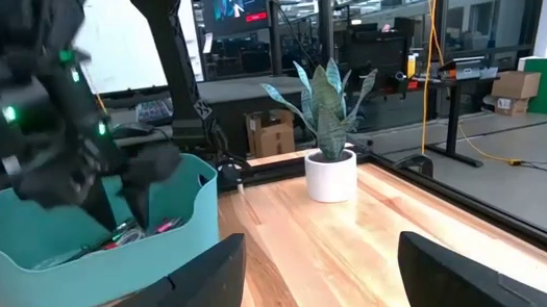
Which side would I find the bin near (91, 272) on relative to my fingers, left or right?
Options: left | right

left

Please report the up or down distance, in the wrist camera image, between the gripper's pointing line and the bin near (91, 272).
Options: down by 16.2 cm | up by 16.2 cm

down by 16.2 cm

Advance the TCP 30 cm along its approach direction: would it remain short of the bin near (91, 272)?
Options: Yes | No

No

